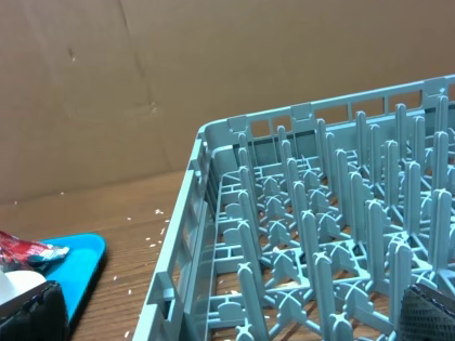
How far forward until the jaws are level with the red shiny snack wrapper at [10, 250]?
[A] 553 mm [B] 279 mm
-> B
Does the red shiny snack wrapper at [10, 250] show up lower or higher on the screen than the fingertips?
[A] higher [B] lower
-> A
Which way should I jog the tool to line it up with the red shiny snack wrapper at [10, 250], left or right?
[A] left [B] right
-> A
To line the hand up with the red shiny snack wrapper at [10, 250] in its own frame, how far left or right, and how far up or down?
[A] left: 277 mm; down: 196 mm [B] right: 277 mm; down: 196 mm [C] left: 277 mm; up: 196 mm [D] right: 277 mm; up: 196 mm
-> A
